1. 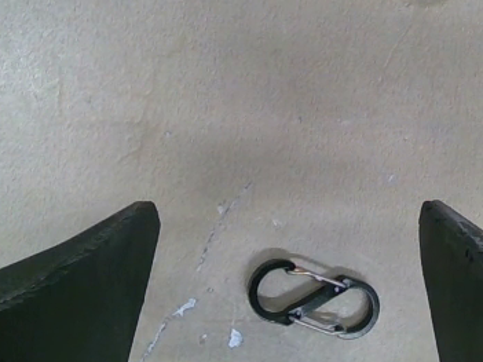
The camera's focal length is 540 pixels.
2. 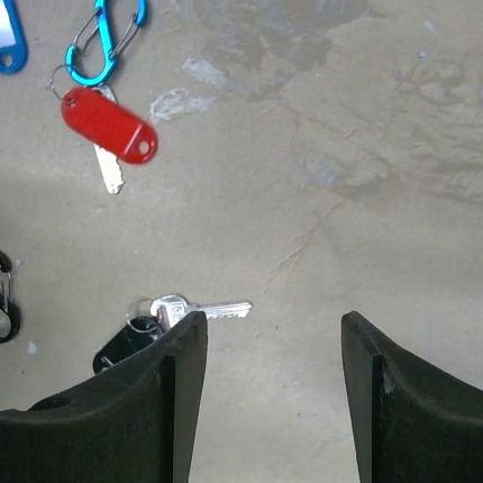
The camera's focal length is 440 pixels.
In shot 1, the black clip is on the right.
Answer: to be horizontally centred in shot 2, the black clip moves right.
